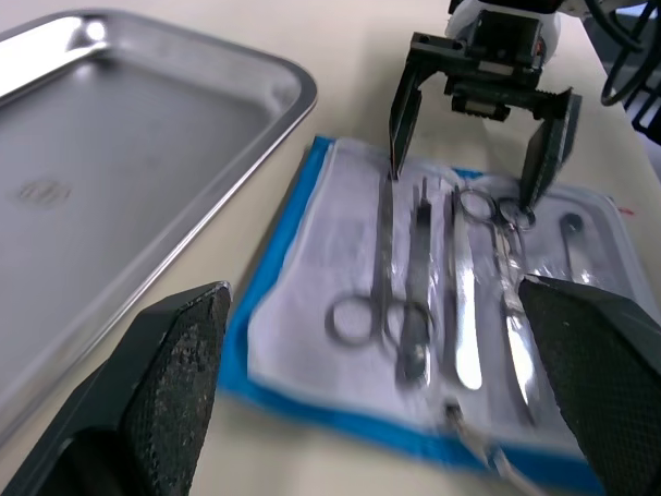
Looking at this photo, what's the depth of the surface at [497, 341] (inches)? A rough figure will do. 7
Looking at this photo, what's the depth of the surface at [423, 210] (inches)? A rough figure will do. 9
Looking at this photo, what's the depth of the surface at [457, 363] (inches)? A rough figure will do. 7
